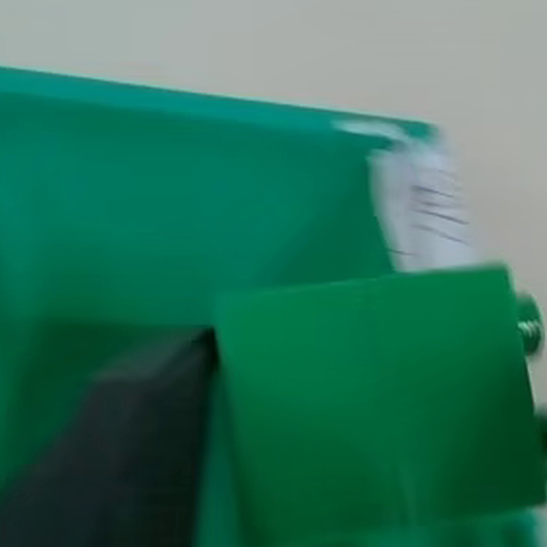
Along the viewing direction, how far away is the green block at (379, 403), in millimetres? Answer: The green block at (379, 403) sits about 93 millimetres away.
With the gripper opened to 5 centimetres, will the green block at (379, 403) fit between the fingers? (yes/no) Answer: Yes.
